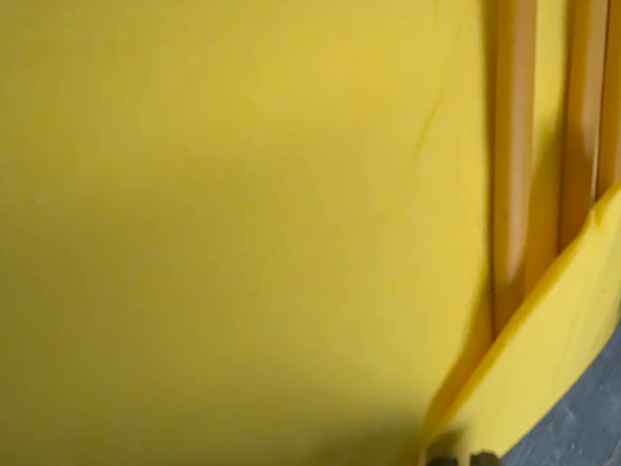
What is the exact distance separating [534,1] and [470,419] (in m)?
0.075

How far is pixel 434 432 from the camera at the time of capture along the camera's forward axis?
0.088m

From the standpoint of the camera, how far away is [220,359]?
0.061 meters

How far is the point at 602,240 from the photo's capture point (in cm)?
10.6

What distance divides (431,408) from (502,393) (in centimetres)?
2.1

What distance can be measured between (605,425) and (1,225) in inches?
7.19

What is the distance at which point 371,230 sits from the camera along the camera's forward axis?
70 mm

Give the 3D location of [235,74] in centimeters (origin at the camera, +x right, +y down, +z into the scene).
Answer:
(-0.7, -1.6, 5.4)

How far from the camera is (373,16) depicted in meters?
0.060

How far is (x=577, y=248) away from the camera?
9.9 cm

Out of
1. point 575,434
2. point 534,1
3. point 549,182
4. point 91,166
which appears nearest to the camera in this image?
point 91,166

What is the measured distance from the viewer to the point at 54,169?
0.164ft

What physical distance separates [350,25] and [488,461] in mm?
72

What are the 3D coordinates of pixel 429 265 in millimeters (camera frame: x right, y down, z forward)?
(21, 5, 80)

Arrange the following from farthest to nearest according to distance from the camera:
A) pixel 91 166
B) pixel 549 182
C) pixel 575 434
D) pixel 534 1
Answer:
pixel 575 434 → pixel 549 182 → pixel 534 1 → pixel 91 166

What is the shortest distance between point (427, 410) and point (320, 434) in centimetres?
2.5

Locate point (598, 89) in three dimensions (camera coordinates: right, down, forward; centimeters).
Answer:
(6.6, -3.1, 9.6)

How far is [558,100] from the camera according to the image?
0.304 feet

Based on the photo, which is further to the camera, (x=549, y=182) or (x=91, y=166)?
(x=549, y=182)

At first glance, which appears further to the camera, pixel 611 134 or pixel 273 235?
pixel 611 134

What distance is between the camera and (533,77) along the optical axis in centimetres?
7.8

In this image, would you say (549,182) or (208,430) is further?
(549,182)
